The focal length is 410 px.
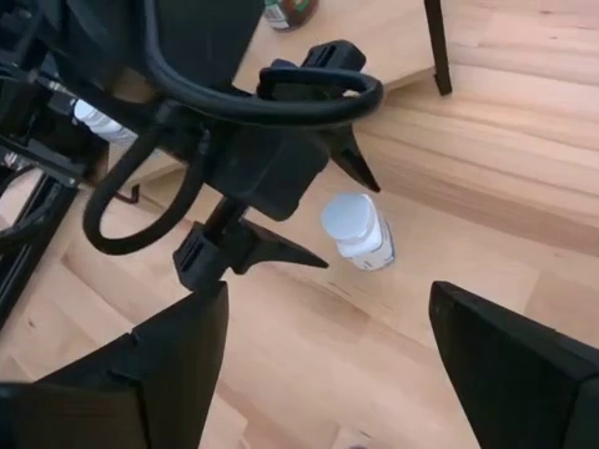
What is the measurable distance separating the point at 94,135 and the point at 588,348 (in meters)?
0.64

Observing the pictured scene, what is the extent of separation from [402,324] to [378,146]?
174 millimetres

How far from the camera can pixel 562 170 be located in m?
0.33

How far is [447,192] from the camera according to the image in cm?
36.2

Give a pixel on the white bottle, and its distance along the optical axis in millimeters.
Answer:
[360,231], 298 millimeters

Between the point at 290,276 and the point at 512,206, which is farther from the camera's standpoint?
the point at 290,276

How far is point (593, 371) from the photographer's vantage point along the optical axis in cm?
6.2

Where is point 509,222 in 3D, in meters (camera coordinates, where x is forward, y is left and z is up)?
(0.333, -0.172, 0.001)

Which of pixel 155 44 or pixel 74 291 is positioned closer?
pixel 155 44

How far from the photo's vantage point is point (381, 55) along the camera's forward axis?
0.38 meters

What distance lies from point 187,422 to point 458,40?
17.14 inches

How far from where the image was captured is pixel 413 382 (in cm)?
32.6

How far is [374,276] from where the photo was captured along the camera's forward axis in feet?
1.20

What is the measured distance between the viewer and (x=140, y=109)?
20.7 centimetres

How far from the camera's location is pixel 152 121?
20.5cm

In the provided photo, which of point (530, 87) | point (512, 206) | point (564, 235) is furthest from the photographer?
point (530, 87)

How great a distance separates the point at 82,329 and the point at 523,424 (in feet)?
1.77

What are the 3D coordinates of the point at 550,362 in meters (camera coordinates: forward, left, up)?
(0.065, -0.040, -0.022)
